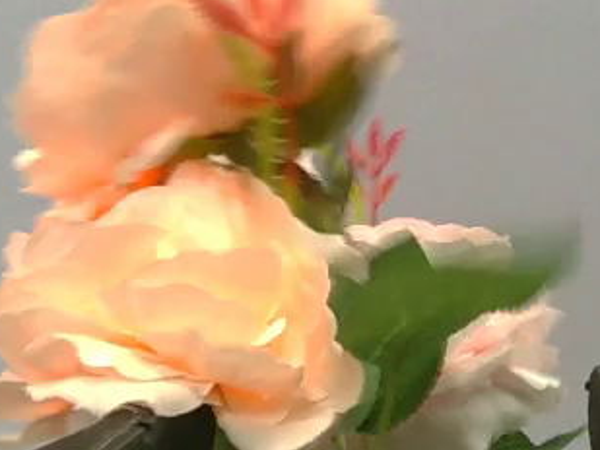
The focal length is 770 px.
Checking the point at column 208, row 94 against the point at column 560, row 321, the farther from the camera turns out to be the point at column 560, row 321.
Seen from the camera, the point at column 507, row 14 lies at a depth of four hundred sixty-four millimetres.
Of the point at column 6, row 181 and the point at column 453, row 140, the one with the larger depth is the point at column 6, row 181.
